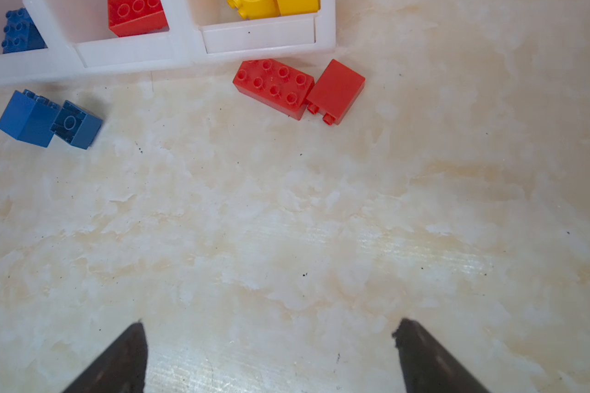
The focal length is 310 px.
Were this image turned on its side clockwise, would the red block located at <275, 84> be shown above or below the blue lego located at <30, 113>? below
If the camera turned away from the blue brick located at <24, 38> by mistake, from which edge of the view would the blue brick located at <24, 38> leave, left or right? left
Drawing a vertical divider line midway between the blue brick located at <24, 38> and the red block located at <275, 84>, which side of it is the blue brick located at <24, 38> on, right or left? left
